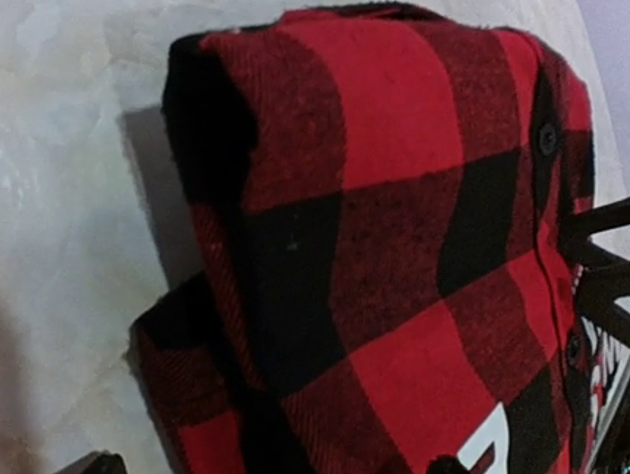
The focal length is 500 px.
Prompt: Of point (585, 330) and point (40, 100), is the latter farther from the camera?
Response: Nope

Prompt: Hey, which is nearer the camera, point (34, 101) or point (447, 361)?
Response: Of point (34, 101) and point (447, 361), the lower depth value goes to point (34, 101).

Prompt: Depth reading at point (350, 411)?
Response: The range from the camera to point (350, 411) is 101 mm.

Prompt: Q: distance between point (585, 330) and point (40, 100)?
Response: Point (585, 330) and point (40, 100) sit about 214 mm from each other.

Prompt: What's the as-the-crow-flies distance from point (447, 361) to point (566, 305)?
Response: The straight-line distance between point (447, 361) and point (566, 305) is 80 mm.

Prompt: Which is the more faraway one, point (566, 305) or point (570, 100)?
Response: Between point (566, 305) and point (570, 100), the one lying at greater depth is point (570, 100).

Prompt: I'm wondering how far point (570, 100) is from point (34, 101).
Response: Measured point to point, point (34, 101) and point (570, 100) are 212 mm apart.

